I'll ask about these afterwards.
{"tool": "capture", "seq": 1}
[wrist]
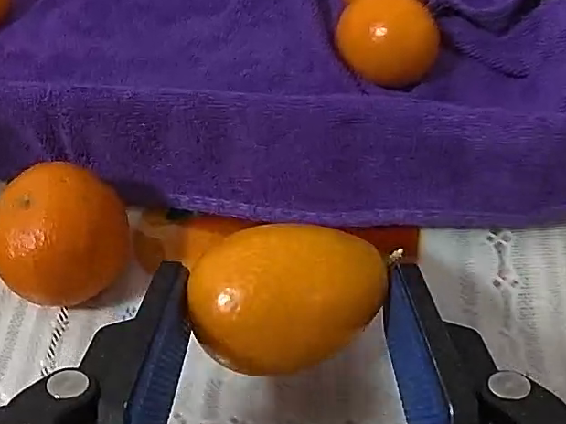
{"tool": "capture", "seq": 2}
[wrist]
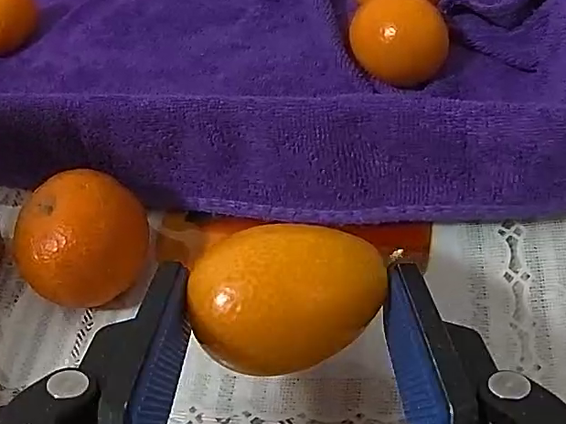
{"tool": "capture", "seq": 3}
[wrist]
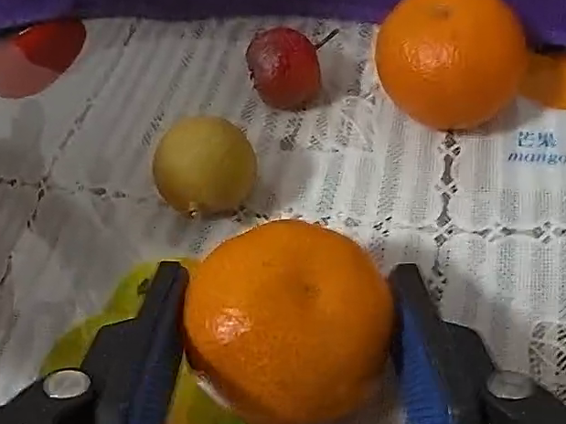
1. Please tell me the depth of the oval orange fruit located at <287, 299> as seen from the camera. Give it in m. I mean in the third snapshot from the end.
0.10 m.
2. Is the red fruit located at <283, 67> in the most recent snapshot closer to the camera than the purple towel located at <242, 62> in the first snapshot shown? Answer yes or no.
Yes.
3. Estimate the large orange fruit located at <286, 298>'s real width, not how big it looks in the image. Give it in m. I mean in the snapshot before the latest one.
0.04 m.
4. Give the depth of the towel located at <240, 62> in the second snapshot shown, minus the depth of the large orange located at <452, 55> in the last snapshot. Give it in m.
0.09 m.
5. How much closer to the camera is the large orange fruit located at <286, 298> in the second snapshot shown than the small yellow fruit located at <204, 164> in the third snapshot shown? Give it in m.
0.04 m.
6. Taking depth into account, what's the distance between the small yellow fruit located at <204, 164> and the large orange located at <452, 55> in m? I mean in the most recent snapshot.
0.07 m.
